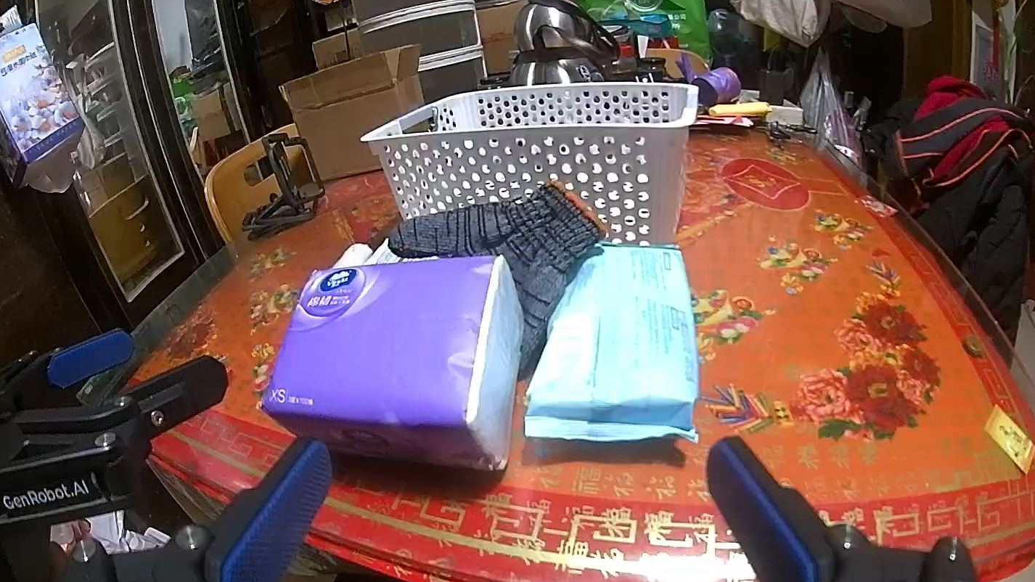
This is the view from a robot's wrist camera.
What does the blue pack at (618, 340) measure across?
Answer: ~8.5 cm.
Looking at this photo, is the grey knit glove at (523, 245) or the blue pack at (618, 340) farther from where the picture was taken?
Answer: The grey knit glove.
